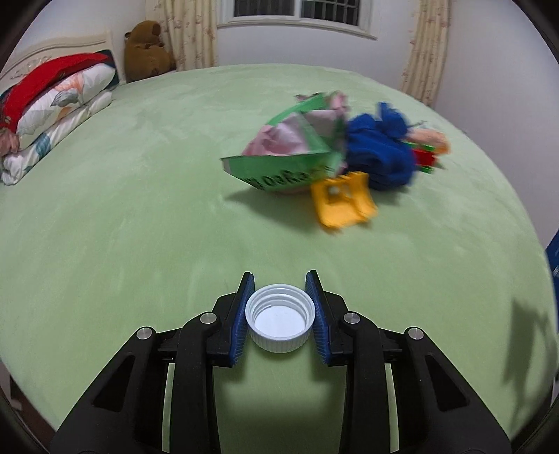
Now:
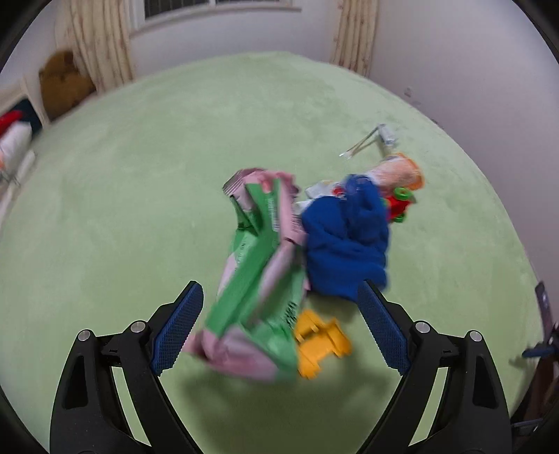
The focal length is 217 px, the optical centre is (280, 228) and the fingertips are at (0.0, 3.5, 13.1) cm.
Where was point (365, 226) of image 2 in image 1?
[392, 124]
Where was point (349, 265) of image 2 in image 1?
[376, 143]
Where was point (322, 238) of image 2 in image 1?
[360, 125]
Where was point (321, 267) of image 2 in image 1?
[357, 141]
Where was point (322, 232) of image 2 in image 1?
[362, 124]
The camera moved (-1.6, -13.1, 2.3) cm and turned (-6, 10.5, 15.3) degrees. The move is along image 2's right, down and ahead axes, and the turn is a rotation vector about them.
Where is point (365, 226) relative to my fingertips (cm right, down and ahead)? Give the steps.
Match in image 1: (392, 124)
Lens distortion: too large to triangulate
Depth by eye ≈ 14.9 cm
Right of the camera ≈ 6.2 cm
Down from the camera ≈ -0.1 cm
Offset = (right, down, depth) - fingertips = (6.2, -0.1, 14.9) - (0.0, 3.5, 13.1) = (6.2, -3.6, 1.8) cm
Between the fingers? no
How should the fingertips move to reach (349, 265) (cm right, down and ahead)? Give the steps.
Match in image 1: (376, 143)
Lens distortion: too large to triangulate
Depth by eye ≈ 14.7 cm
Right of the camera ≈ 4.9 cm
Down from the camera ≈ 2.7 cm
Offset = (right, down, depth) - fingertips = (4.9, 2.7, 14.7) - (0.0, 3.5, 13.1) = (4.9, -0.8, 1.6) cm
Between the fingers? no
